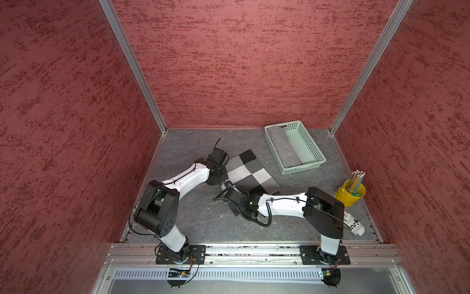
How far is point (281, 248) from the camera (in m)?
0.786
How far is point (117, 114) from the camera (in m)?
0.802
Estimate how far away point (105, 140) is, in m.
0.729
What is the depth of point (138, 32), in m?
0.805
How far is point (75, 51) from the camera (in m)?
0.600
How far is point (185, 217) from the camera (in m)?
0.860
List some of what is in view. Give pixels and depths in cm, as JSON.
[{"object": "grey knitted scarf", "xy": [278, 135], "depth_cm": 108.8}, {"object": "aluminium front rail", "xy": [145, 255], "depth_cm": 76.9}]
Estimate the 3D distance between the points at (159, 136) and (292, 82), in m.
0.940
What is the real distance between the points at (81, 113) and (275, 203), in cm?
73.6
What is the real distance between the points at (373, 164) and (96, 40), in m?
1.349
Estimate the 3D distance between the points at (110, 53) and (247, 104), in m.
0.709
